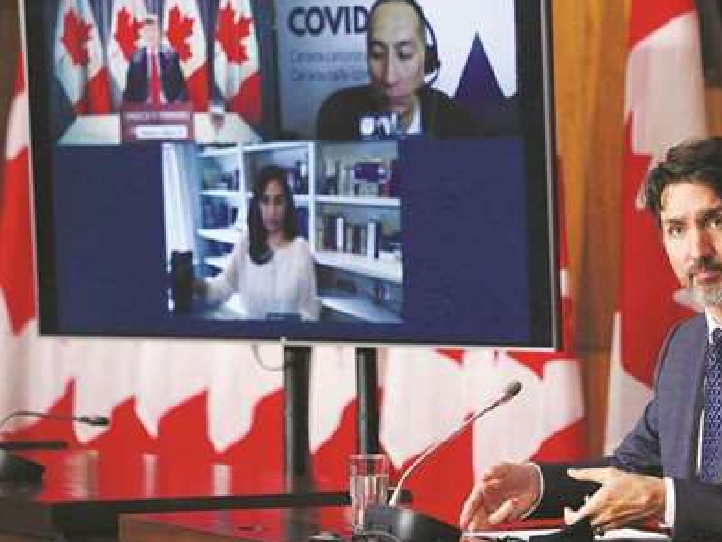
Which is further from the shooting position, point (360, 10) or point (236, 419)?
point (236, 419)

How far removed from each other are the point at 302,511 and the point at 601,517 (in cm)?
133

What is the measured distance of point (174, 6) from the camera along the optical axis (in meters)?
7.71

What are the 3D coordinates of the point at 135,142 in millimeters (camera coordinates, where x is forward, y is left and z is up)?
(7783, 548, 311)

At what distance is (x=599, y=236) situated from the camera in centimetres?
814

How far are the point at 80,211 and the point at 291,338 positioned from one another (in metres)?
0.83

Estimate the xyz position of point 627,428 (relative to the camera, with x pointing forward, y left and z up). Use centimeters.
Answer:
(735, -61, -36)

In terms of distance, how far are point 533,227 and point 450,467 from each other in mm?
1592

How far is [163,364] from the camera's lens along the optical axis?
982 centimetres

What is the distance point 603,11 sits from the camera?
8.05 metres

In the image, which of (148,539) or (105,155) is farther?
(105,155)

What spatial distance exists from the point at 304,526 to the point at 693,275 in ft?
2.58

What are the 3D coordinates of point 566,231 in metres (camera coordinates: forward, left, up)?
(8.17, -0.52, 0.10)

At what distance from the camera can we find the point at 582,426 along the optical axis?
780 centimetres

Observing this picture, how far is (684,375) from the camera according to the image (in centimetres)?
544

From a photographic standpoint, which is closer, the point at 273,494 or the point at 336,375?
the point at 273,494

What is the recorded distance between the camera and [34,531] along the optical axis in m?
6.54

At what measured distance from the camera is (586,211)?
8.14 metres

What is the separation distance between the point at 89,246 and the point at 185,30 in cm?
64

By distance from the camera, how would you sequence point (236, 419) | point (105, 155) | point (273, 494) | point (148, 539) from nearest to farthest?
point (148, 539), point (273, 494), point (105, 155), point (236, 419)

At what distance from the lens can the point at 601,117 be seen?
317 inches

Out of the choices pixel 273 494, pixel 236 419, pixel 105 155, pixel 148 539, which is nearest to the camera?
pixel 148 539

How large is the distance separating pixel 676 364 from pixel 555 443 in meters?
2.31
